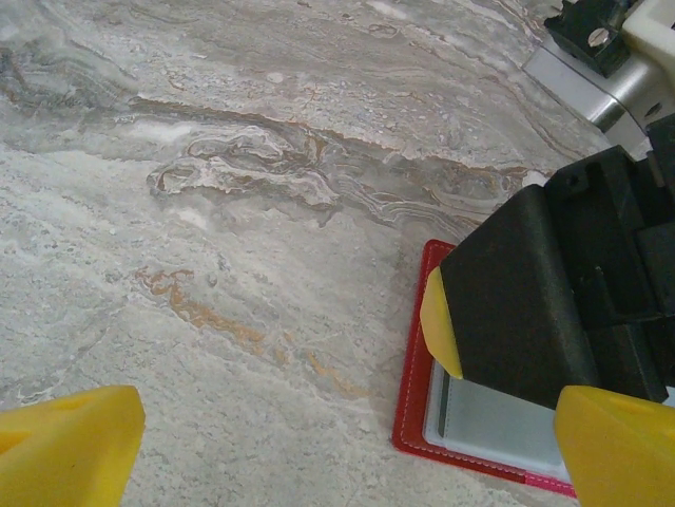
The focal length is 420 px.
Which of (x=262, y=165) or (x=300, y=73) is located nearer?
(x=262, y=165)

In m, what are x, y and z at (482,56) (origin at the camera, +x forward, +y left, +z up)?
(0.300, -0.102, 0.144)

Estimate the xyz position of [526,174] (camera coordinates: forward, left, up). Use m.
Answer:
(0.253, -0.113, 0.049)

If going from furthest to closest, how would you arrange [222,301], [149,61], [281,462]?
[149,61]
[222,301]
[281,462]

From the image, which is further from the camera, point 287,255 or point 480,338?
point 287,255

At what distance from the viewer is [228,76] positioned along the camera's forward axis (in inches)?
10.59

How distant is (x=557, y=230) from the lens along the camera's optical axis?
11.2cm

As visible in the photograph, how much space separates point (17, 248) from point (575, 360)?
0.797 feet

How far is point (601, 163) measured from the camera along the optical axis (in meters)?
0.103

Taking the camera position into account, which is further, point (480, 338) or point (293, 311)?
point (293, 311)

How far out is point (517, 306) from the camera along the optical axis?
4.34 inches

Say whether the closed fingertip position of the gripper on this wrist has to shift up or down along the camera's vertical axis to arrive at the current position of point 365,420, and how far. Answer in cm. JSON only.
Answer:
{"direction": "down", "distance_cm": 3.8}

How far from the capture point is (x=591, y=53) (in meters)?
0.123

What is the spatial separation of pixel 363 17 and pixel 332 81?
0.075m

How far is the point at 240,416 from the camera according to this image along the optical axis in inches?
7.00

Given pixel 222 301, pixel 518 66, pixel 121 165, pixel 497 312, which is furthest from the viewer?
pixel 518 66

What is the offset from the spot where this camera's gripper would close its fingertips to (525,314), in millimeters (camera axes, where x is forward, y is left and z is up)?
(15, -47, 19)

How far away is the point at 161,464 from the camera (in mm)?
167

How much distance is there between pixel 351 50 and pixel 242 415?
0.246m

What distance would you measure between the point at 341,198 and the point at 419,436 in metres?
0.128

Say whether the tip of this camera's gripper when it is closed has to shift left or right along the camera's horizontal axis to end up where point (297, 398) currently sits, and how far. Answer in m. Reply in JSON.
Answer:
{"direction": "left", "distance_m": 0.021}

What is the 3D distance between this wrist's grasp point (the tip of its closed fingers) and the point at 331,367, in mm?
99

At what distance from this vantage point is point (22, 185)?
0.220 metres

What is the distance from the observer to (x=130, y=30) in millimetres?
281

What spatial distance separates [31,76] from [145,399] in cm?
21.8

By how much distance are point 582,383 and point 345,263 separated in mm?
131

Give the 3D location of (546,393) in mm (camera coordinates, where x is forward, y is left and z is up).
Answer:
(104, -52, -35)
